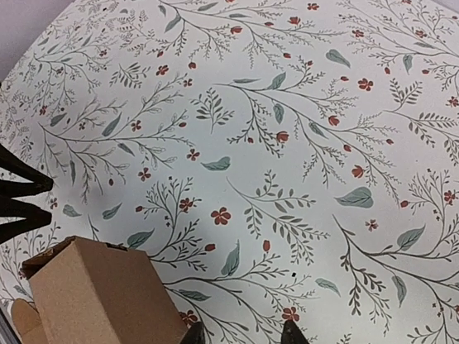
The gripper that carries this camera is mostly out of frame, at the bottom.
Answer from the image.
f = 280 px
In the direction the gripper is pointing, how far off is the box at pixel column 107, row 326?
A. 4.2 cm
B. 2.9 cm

B

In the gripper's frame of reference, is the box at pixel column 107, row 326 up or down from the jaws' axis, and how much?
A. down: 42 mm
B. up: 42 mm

A

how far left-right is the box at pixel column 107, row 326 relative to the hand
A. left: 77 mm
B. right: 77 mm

A

